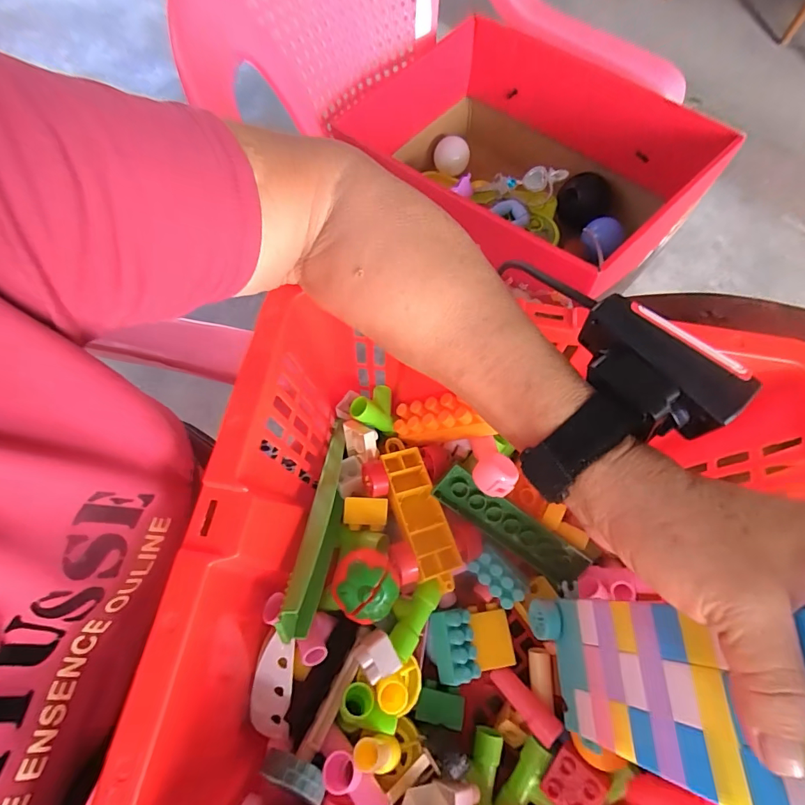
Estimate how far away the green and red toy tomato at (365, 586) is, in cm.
28.6
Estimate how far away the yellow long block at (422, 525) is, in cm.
32.0
